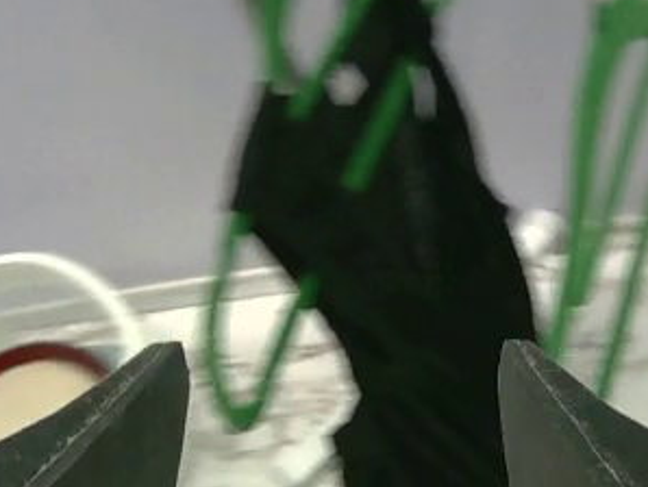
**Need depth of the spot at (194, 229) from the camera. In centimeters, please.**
92.0 cm

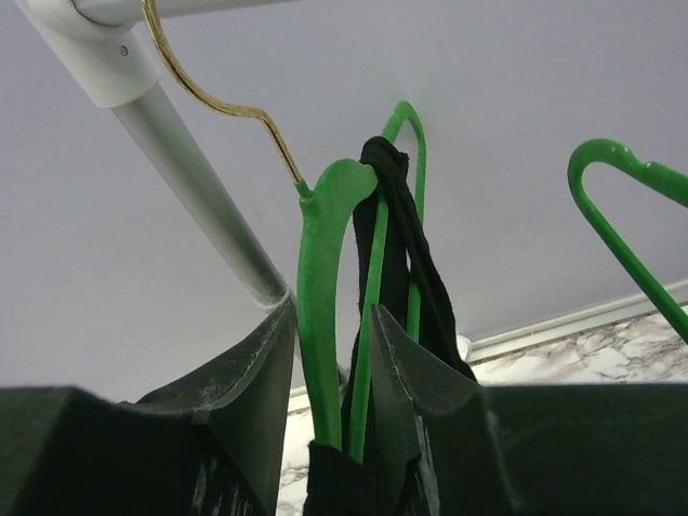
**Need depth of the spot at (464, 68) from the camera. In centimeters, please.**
31.8 cm

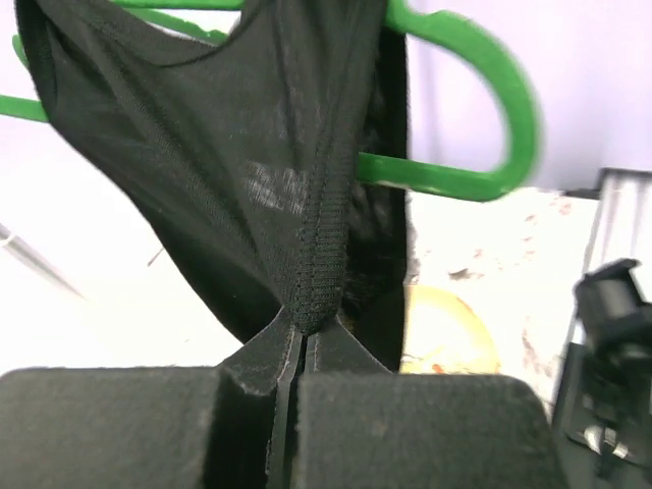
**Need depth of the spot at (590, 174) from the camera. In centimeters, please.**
61.9 cm

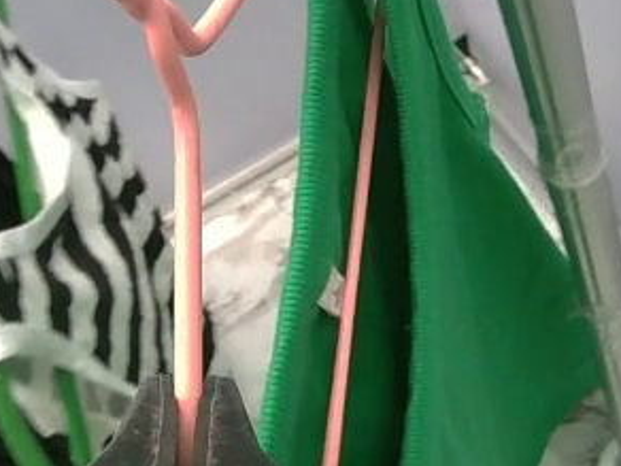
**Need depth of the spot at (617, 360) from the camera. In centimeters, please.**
40.7 cm

